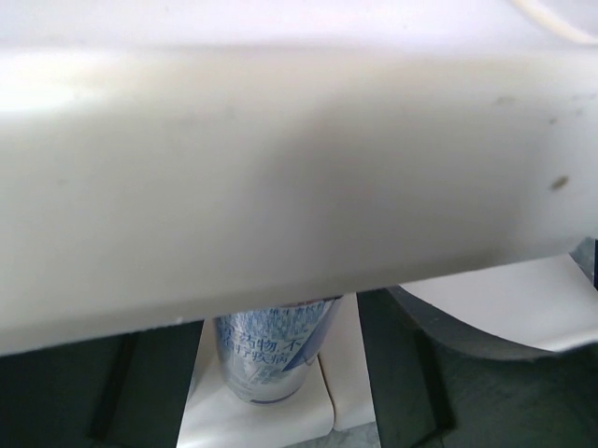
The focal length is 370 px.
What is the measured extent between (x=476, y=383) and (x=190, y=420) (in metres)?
0.182

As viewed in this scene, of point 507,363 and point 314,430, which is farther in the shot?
point 314,430

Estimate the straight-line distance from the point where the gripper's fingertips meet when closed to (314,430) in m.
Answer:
0.115

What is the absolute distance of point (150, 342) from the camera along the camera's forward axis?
0.301ft

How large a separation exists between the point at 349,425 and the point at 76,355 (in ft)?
0.636

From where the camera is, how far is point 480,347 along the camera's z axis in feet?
0.221

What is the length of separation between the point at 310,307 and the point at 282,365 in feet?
0.150

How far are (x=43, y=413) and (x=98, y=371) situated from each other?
0.036ft

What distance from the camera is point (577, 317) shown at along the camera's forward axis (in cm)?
26.1

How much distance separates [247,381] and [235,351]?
0.032 meters

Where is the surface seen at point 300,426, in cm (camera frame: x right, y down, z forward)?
(0.1, 11.0, 20.0)

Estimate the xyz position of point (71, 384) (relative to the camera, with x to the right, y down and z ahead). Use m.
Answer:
(-0.037, 0.026, 0.060)

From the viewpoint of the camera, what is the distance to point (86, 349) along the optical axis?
0.065 m

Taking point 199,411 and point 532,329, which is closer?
point 199,411

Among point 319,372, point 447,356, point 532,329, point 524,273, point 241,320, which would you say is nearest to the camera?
point 447,356

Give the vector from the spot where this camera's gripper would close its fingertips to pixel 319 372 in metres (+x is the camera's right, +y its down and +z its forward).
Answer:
(0.019, 0.069, 0.067)

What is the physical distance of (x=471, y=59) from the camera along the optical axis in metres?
0.038

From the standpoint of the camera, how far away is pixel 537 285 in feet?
0.902

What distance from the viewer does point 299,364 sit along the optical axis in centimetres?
15.2

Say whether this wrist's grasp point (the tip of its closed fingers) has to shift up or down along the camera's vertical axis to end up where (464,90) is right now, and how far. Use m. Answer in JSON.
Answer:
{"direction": "up", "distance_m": 0.032}

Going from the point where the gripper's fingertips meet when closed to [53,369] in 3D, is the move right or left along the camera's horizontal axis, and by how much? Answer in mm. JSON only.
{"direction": "left", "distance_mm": 31}

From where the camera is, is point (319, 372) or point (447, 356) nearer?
point (447, 356)

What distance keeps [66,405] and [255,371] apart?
3.91 inches

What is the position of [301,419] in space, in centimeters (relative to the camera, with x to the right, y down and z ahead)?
(0.2, 10.6, 20.0)

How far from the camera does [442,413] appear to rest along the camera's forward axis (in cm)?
6.3

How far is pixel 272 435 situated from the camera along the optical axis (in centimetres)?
19.8

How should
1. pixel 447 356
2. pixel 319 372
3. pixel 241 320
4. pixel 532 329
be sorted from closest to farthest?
pixel 447 356 < pixel 241 320 < pixel 319 372 < pixel 532 329
